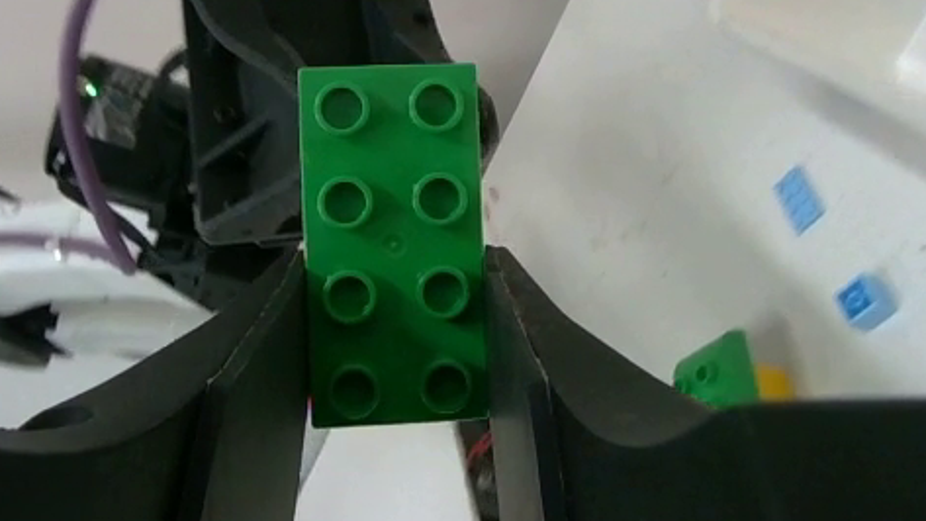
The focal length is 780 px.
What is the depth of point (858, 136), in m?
0.345
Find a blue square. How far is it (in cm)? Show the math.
Pixel: (866, 300)
Opposite edges: (844, 316), (888, 287)
Size in the image = √((888 − 844)² + (316 − 287)²) = 53 px
Actual size ≈ 2.0 cm
Distance from the camera = focal length × actual size ÷ size in the image = 780 × 2.0 ÷ 53 = 29.4 cm
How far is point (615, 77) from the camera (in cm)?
57.9
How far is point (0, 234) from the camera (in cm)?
46.1
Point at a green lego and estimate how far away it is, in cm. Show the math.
Pixel: (388, 134)
Opposite edges: (386, 67), (400, 421)
Size in the image = √((400 − 386)² + (421 − 67)²) = 354 px
Actual size ≈ 6.1 cm
Distance from the camera = focal length × actual size ÷ size in the image = 780 × 6.1 ÷ 354 = 13.4 cm
